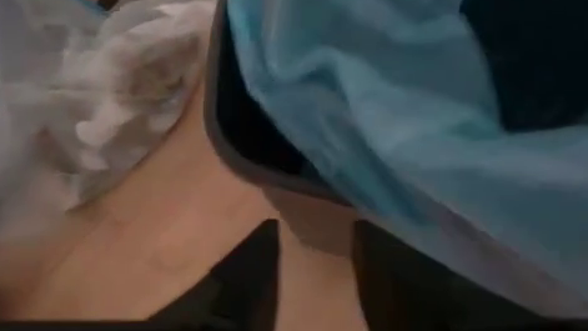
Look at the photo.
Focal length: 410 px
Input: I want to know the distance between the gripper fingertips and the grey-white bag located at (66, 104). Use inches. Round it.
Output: I'd put it at 14 in.
